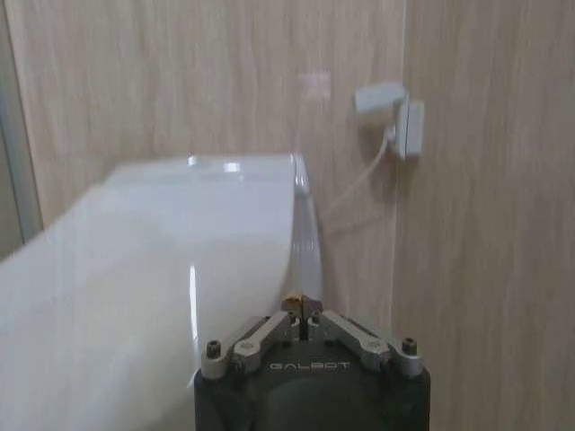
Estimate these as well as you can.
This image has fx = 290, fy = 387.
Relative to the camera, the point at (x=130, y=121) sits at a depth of 30.9 inches.
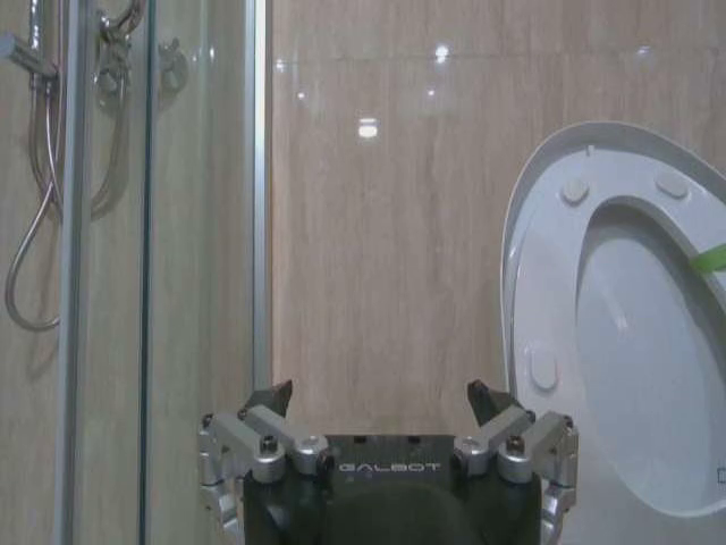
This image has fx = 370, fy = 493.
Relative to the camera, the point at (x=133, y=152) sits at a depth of 16.5 inches.
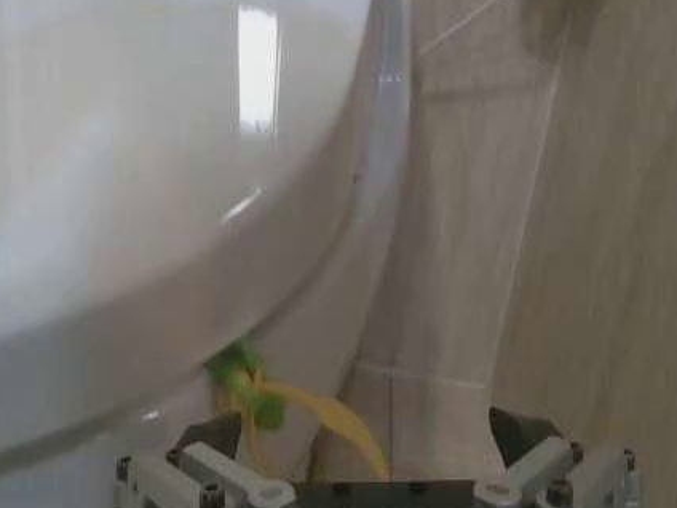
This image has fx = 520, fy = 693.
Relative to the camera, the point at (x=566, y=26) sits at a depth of 30.2 inches.
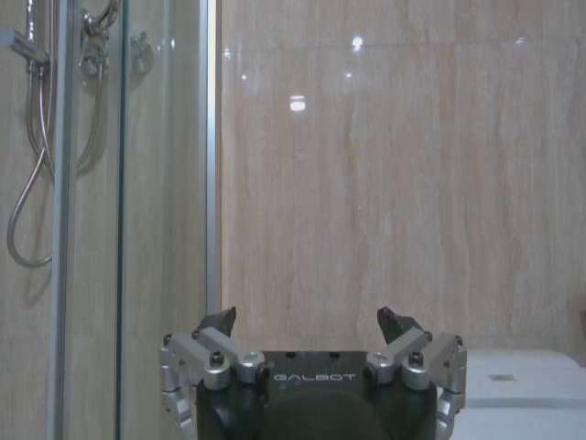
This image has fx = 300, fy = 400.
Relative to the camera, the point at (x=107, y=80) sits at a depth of 16.6 inches.
